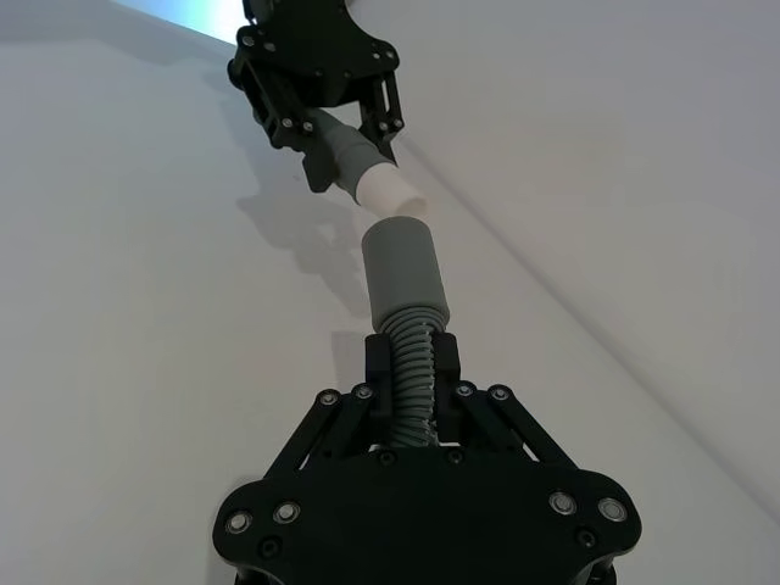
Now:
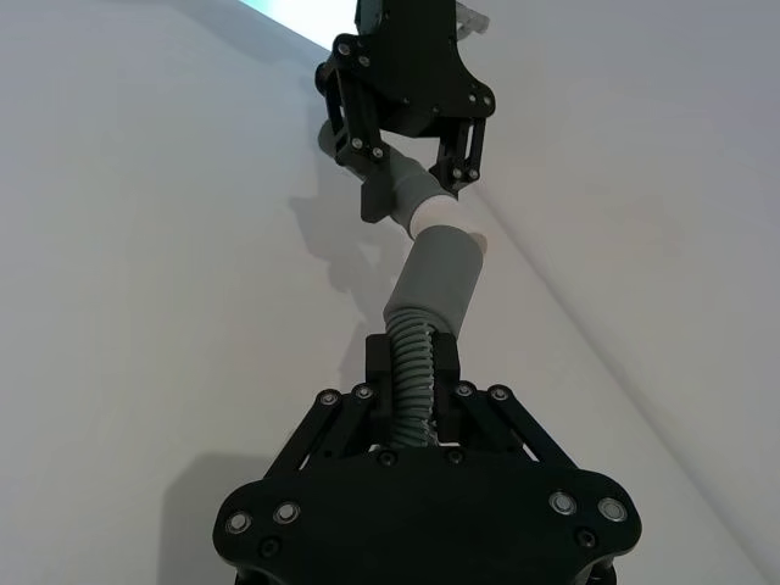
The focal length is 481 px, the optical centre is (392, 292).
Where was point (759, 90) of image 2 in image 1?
[671, 34]
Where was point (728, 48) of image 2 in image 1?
out of view
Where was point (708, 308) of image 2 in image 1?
[657, 250]
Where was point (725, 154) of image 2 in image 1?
[650, 99]
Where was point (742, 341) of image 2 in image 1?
[692, 276]
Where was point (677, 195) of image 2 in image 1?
[612, 146]
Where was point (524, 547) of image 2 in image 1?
on the gripper
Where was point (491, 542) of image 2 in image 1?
on the gripper
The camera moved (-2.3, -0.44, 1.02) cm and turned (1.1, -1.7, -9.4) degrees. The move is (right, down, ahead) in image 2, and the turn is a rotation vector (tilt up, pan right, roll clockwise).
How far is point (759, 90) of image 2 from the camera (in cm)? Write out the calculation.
Match in image 1: (671, 34)
Lens distortion: small
Corrected for the turn = (671, 34) rotated by (-1.1, 1.7, 9.4) degrees = (726, 91)
Parallax in x = 726 - 759 = -33 px
Pixels from centre = 726 - 392 = 334 px
Depth = (focal length * move right - pixels from centre * move ahead) / parallax = (481 * (-2.3) - 334 * 1.02) / (-33) = (-1106.3 - 340.68) / (-33) = -1446.98 / (-33) = 43.8 cm
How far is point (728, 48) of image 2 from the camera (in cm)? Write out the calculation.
Match in image 1: out of view, so can't triangulate
Depth by eye: about 45.6 cm
